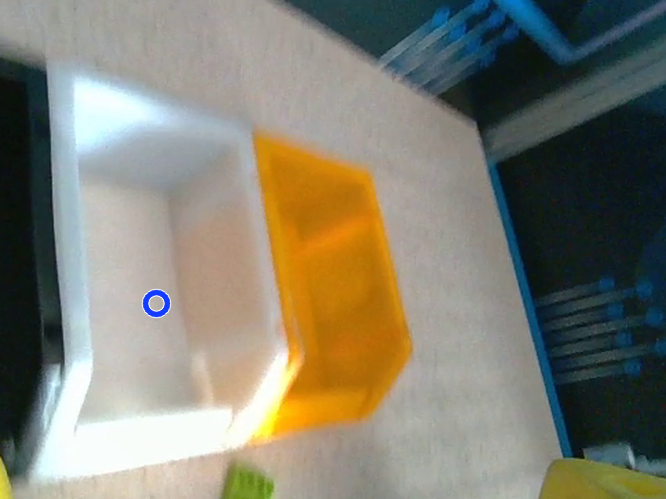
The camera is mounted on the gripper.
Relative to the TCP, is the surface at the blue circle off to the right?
No.
